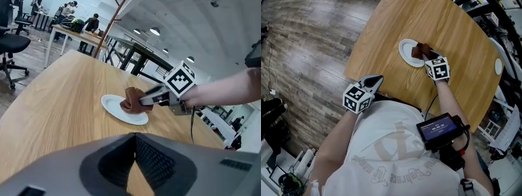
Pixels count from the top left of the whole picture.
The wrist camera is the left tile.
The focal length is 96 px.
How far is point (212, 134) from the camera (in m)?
0.577
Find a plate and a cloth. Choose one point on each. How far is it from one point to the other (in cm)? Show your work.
Plate: pixel (119, 111), depth ≈ 30.7 cm
Cloth: pixel (133, 100), depth ≈ 31.7 cm
Gap in the image plane ≈ 5.8 cm
Depth gap = 31.7 - 30.7 = 1.0 cm
Straight-line distance = √(gap in the image plane² + depth gap²) = √(5.8² + 1.0²) = 5.9 cm
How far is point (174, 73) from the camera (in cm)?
25.9
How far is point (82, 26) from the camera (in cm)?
151.1
